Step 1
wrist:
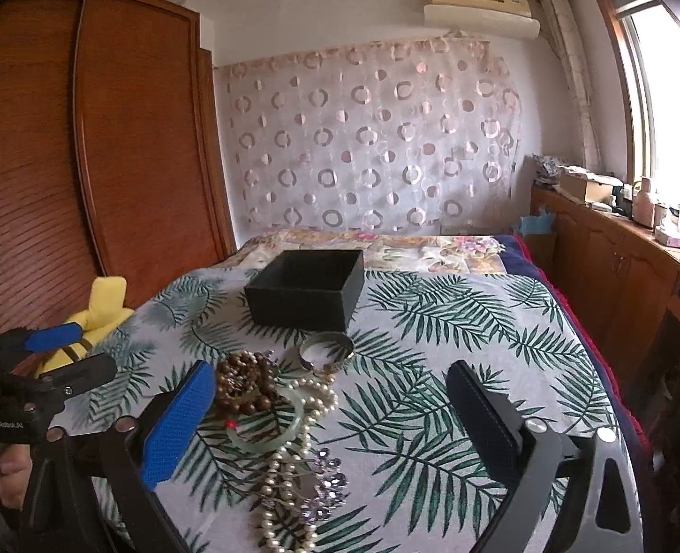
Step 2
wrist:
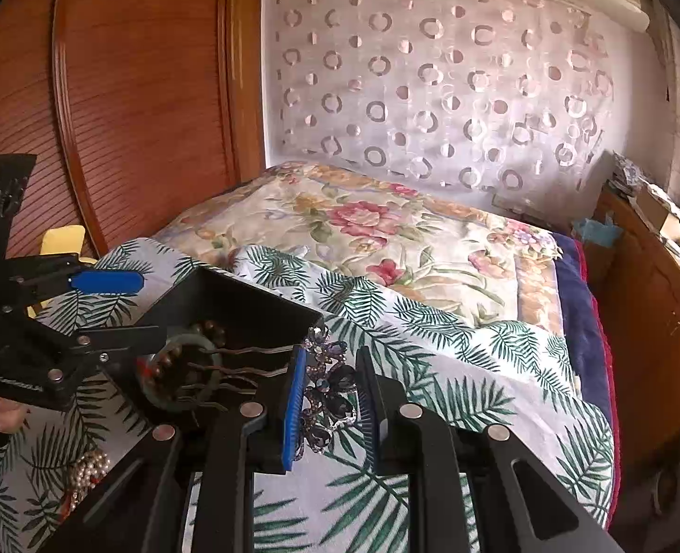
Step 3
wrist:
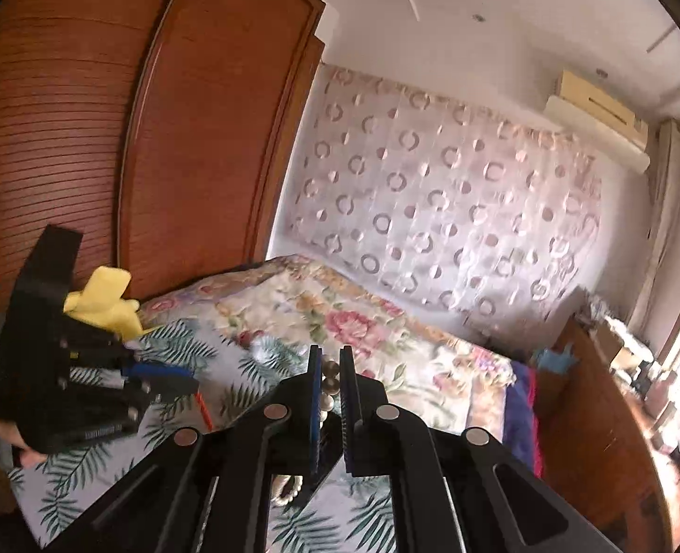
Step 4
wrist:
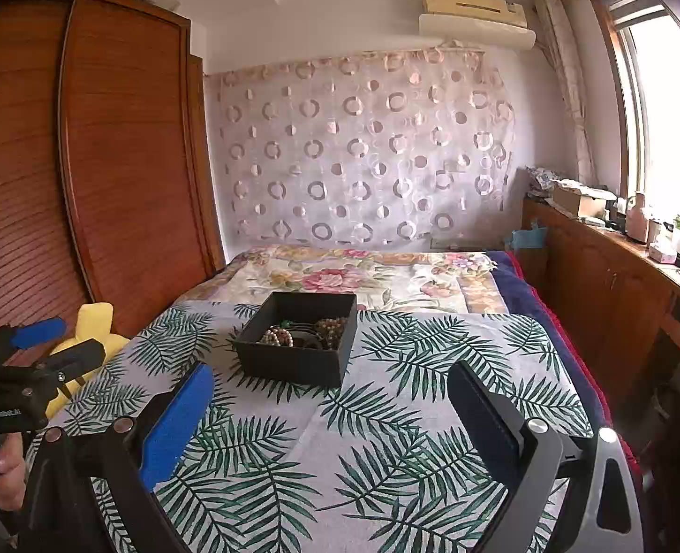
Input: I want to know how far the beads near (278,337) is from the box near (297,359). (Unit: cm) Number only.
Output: 7.2
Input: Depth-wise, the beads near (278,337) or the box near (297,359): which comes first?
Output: box
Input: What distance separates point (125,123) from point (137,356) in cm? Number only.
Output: 96.0
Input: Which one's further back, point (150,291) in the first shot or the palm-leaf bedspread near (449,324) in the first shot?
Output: point (150,291) in the first shot
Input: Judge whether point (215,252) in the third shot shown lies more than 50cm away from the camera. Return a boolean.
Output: true
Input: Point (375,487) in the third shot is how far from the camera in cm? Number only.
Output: 30.6
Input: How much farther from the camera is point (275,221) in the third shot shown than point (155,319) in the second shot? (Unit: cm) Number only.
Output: 225.8
